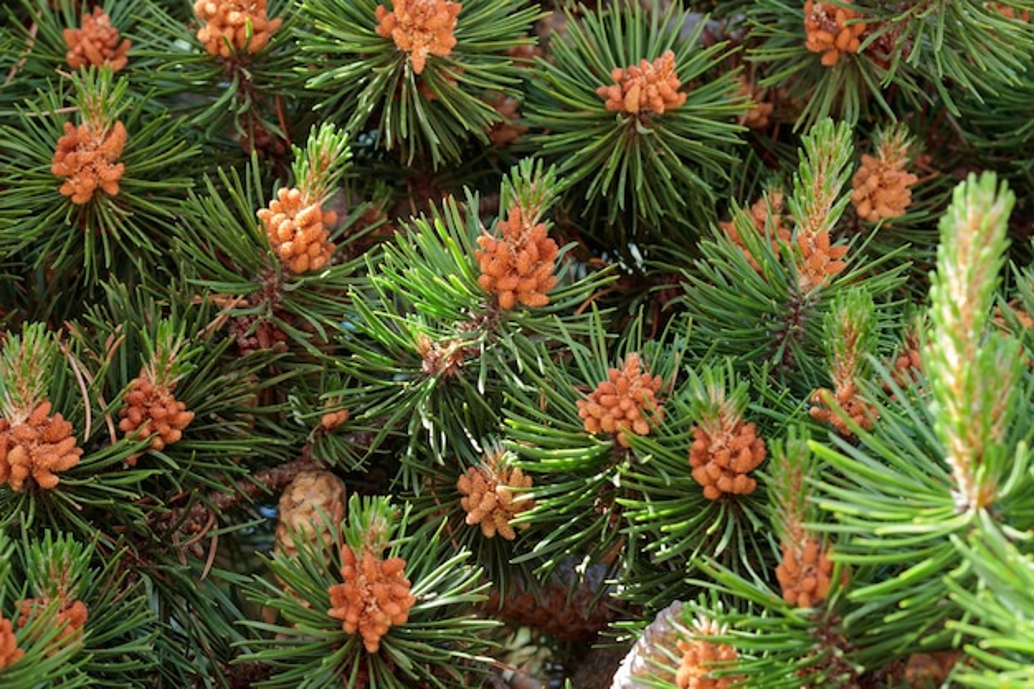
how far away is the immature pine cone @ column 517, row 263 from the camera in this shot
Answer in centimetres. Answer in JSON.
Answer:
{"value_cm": 66.1}
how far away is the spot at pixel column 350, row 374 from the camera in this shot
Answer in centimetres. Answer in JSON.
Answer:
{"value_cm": 69.3}
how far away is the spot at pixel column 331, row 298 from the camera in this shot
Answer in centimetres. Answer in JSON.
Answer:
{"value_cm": 70.8}
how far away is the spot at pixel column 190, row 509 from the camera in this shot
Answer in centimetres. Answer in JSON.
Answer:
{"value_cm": 68.6}
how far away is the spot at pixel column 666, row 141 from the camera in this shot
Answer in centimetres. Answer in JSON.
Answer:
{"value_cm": 72.2}
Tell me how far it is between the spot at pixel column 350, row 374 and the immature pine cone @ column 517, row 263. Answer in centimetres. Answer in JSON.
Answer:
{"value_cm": 7.1}
